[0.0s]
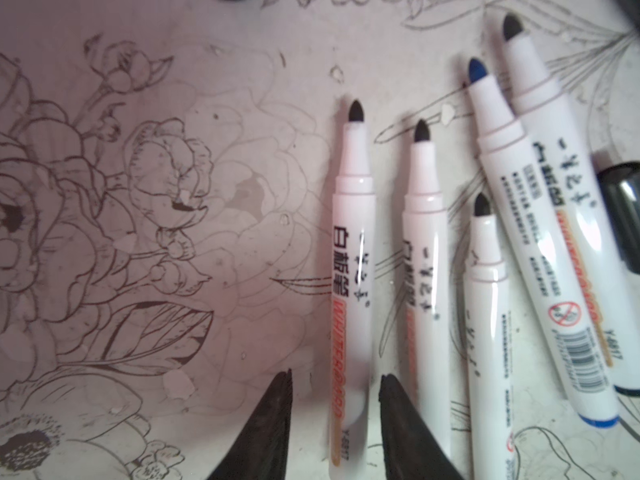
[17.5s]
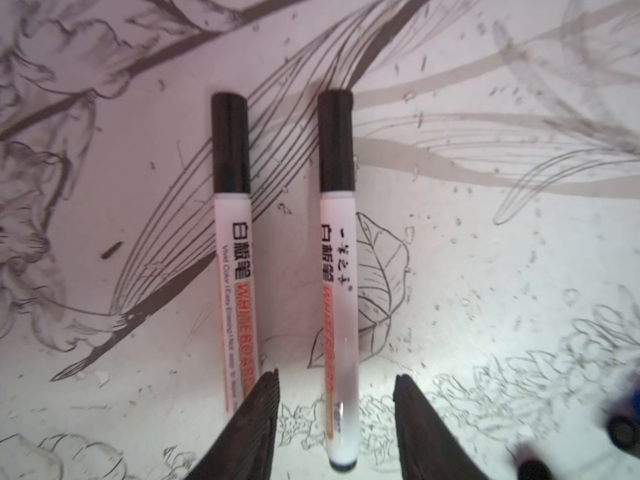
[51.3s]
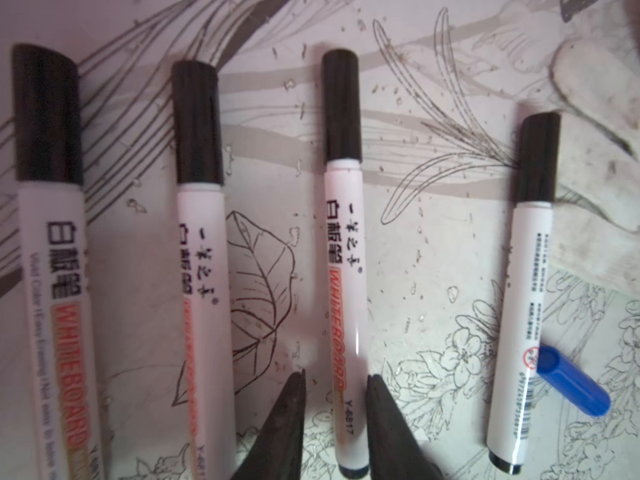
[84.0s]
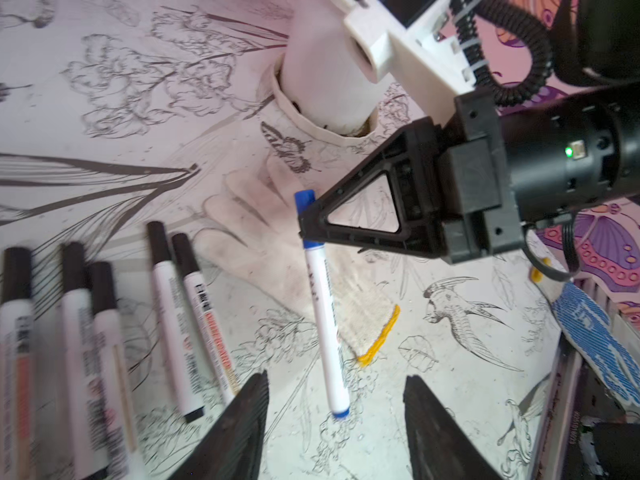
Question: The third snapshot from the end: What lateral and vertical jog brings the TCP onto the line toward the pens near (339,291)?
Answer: The horizontal and vertical correction to target the pens near (339,291) is 0.0 in to the right and 1.0 in up.

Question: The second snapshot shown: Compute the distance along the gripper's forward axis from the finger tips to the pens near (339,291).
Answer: The pens near (339,291) lies ahead of the gripper tips, along the gripper axis, by 0.8 in.

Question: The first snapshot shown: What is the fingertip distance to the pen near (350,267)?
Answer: From the fingertips, the distance to the pen near (350,267) comes to 1.7 in.

